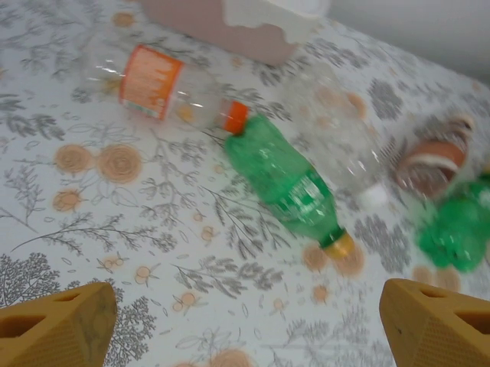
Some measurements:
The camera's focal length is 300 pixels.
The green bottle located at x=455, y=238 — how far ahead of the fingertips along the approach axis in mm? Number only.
206

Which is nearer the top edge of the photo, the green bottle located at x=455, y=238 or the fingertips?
the green bottle located at x=455, y=238

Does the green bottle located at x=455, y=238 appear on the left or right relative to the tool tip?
right

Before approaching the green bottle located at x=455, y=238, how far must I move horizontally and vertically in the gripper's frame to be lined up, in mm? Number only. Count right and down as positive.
(233, 126)

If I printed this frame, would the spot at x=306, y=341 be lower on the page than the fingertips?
yes

